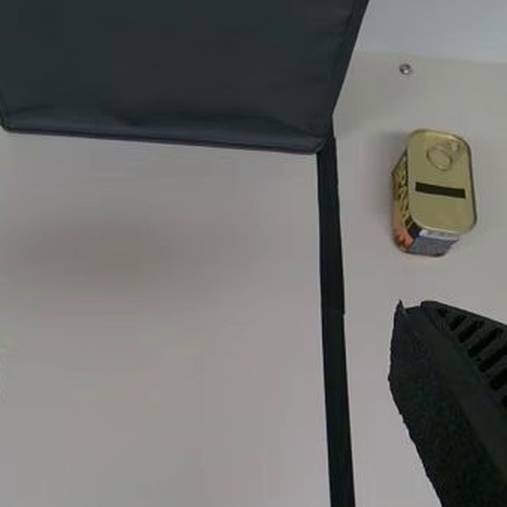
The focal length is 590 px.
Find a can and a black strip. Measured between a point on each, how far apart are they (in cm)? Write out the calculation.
Can: at (433, 185), depth ≈ 48.1 cm
Black strip: at (330, 227), depth ≈ 51.0 cm
Offset in the image plane ≈ 8.6 cm
Depth offset = 51.0 - 48.1 = 2.9 cm
Total distance = √(offset in the image plane² + depth offset²) = √(8.6² + 2.9²) = 9.1 cm
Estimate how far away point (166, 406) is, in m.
0.43
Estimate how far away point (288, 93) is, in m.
0.48
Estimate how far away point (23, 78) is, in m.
0.48
